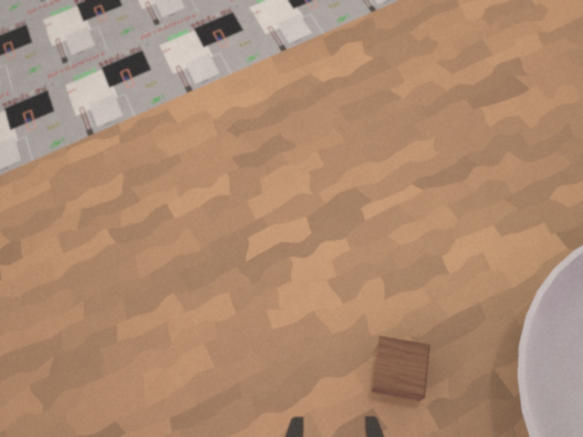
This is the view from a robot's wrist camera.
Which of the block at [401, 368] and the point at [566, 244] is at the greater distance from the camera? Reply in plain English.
Given the block at [401, 368] and the point at [566, 244], the farther one from the lens is the point at [566, 244].
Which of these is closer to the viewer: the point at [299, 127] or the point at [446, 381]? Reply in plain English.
Comparing how far the point at [299, 127] and the point at [446, 381] are from the camera, the nearer is the point at [446, 381].
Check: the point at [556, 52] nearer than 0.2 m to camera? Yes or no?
No.
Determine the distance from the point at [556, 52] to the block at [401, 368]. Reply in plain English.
Measured point to point, the point at [556, 52] and the block at [401, 368] are 0.264 m apart.
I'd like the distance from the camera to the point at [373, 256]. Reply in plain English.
In camera coordinates, the point at [373, 256] has a depth of 0.311 m.
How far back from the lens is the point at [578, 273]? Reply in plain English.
The point at [578, 273] sits 0.253 m from the camera.
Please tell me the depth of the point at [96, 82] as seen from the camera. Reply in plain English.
The range from the camera to the point at [96, 82] is 1.287 m.
